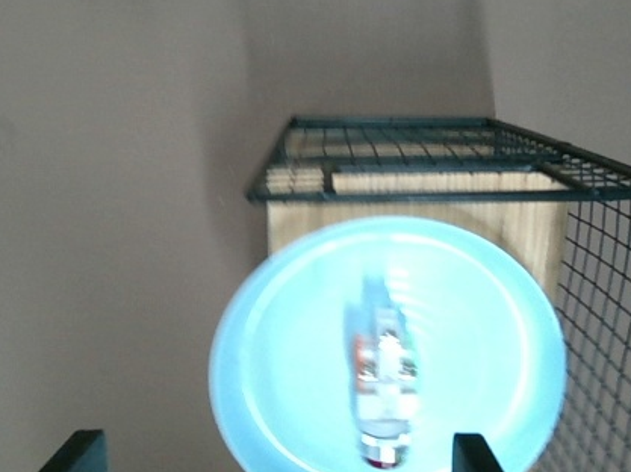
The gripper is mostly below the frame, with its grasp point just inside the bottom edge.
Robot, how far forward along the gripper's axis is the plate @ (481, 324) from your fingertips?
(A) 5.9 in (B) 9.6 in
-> A
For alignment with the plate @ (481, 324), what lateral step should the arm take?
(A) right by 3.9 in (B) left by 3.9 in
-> A
